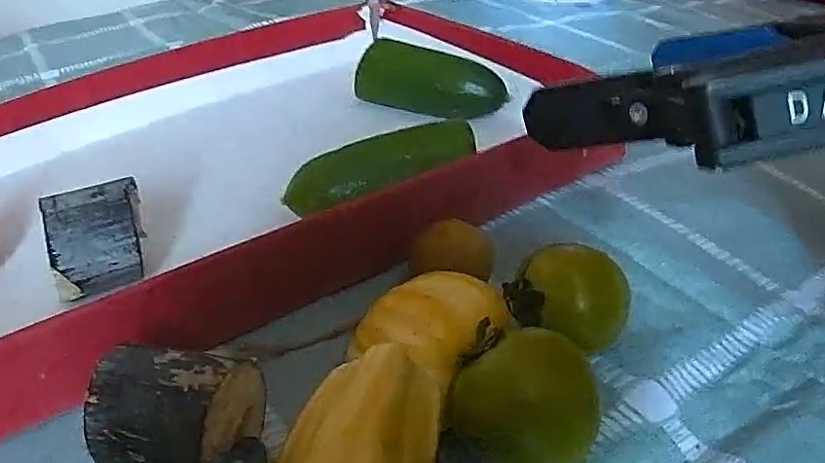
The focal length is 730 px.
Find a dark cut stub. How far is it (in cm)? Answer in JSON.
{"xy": [163, 411], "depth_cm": 15.7}
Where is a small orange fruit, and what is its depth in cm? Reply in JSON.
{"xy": [452, 248], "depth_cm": 22.4}
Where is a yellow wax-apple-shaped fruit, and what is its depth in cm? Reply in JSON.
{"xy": [357, 460], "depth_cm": 13.1}
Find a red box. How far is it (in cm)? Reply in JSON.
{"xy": [46, 402], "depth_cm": 18.9}
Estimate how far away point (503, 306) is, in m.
0.196
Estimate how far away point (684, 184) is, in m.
0.301
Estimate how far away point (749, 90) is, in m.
0.144
